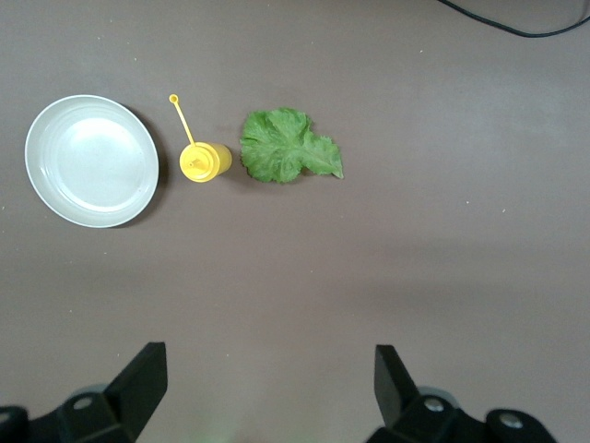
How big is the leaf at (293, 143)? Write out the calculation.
Real span ≈ 13.9 cm
Edge pixels: (242, 148), (332, 141)
Apparent span = √((332 - 242)² + (148 - 141)²) = 90 px
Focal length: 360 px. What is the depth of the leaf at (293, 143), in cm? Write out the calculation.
Distance = focal length · real span / apparent span = 360 · 13.9 / 90 = 55.6 cm
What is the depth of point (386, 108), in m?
0.56
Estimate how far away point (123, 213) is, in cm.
56.0
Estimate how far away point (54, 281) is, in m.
0.60
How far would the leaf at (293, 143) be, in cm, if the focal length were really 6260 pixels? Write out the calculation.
Distance = focal length · real span / apparent span = 6260 · 13.9 / 90 = 966.8 cm
